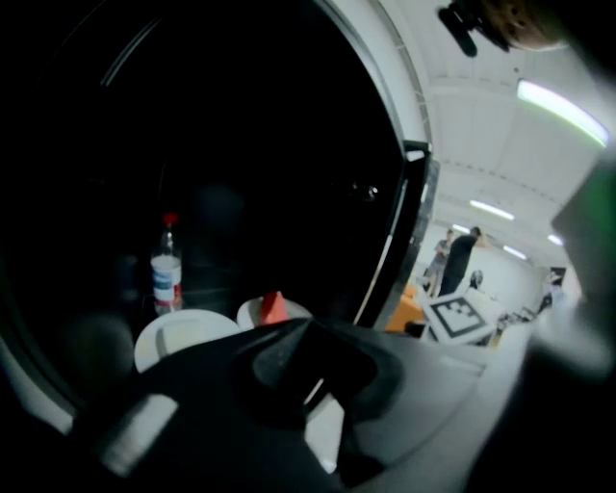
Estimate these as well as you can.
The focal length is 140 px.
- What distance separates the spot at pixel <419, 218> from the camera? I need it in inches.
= 7.7
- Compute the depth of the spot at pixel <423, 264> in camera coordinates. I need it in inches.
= 94.5
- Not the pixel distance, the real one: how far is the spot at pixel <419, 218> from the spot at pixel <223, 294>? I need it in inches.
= 18.7
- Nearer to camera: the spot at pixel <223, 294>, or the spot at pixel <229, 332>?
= spot at pixel <229, 332>
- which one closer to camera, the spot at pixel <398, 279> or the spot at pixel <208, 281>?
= spot at pixel <398, 279>
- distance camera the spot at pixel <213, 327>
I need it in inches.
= 7.1
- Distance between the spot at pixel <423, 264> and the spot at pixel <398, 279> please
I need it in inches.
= 119.4
